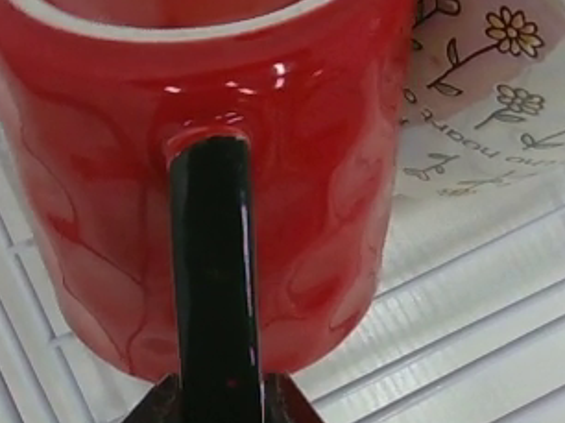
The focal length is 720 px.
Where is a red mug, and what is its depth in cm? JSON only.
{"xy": [176, 8], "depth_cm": 12.7}
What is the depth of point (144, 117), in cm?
11.3
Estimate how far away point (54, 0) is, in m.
0.124
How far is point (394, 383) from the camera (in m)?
0.247
